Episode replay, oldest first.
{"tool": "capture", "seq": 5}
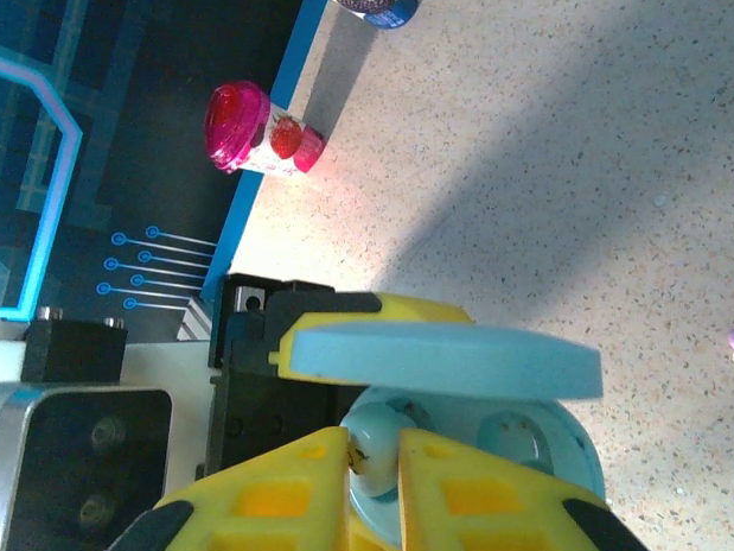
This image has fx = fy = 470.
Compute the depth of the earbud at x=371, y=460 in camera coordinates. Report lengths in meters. It's about 0.091 meters away.
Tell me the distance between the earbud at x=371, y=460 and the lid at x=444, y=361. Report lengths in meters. Estimated: 0.034 meters.
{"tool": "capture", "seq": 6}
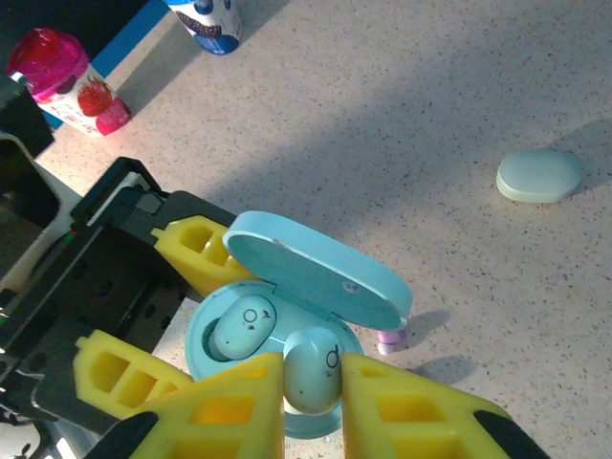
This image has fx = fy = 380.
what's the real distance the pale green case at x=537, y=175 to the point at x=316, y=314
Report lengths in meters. That's roughly 0.261 meters.
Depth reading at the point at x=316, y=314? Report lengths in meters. About 0.123 meters.
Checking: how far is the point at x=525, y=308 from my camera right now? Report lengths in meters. Looks like 0.288 meters.
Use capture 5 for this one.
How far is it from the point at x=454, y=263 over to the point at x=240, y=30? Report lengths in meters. I get 0.441 meters.
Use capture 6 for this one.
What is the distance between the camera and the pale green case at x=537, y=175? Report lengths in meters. Its depth is about 0.297 meters.
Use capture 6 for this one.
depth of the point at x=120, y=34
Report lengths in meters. 0.591 meters.
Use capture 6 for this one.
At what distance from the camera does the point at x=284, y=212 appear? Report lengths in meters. Around 0.378 meters.
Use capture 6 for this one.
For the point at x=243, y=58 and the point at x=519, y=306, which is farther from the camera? The point at x=243, y=58 is further away.
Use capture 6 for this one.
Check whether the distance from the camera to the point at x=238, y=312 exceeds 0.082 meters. Yes
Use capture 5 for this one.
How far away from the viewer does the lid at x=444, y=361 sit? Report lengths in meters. The camera is 0.068 meters from the lid at x=444, y=361.
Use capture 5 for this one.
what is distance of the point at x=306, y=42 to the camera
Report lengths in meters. I'd estimate 0.602 meters.
